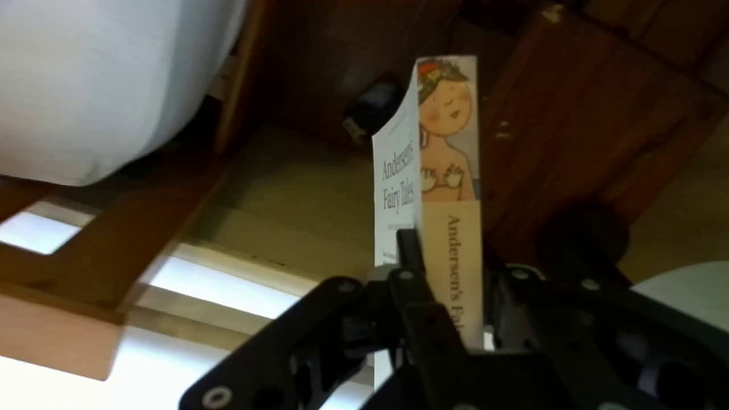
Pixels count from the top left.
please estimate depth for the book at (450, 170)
Its depth is about 144 millimeters.
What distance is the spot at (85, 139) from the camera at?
384 millimeters from the camera.
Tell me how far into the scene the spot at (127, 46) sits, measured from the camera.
About 348 millimeters.
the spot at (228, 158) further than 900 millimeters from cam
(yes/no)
No.
